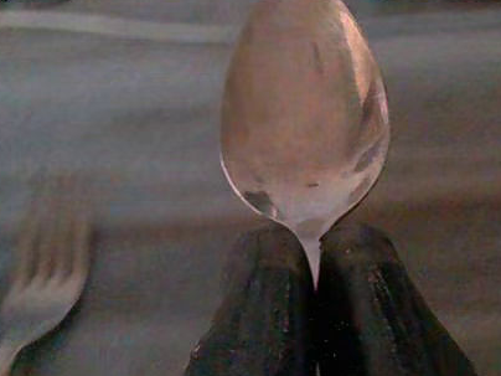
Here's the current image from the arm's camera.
- grip width for the metal spoon: 1.7 in
